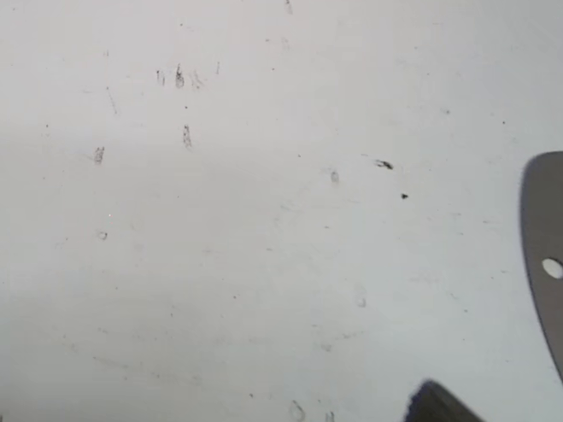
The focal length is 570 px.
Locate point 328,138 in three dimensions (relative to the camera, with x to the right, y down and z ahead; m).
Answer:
(0.019, -0.031, 0.271)

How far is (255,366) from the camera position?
20.3cm

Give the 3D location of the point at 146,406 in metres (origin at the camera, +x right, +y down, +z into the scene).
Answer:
(-0.043, 0.055, 0.187)

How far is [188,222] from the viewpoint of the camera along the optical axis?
0.23m

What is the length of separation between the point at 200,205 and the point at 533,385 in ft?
0.39

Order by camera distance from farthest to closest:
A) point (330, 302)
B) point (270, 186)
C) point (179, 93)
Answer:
point (179, 93) → point (270, 186) → point (330, 302)

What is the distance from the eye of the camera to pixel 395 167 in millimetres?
269

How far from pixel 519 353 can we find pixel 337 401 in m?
0.07

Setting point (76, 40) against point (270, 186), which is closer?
point (270, 186)

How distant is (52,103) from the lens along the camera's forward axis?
24.8 centimetres

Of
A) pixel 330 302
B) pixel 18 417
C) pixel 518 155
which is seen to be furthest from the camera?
pixel 518 155

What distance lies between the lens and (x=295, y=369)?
20.6 cm

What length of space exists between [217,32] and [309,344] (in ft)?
0.53

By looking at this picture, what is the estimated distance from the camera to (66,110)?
24.8cm

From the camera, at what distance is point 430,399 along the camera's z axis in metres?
0.10

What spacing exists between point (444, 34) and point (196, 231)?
188mm

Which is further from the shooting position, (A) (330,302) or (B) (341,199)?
(B) (341,199)

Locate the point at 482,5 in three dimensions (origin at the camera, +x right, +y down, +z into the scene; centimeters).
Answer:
(11.1, -11.2, 36.1)

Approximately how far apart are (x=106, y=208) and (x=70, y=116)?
5.1cm

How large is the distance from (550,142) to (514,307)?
0.09 metres

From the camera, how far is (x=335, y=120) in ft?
0.92

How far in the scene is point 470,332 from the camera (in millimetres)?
230
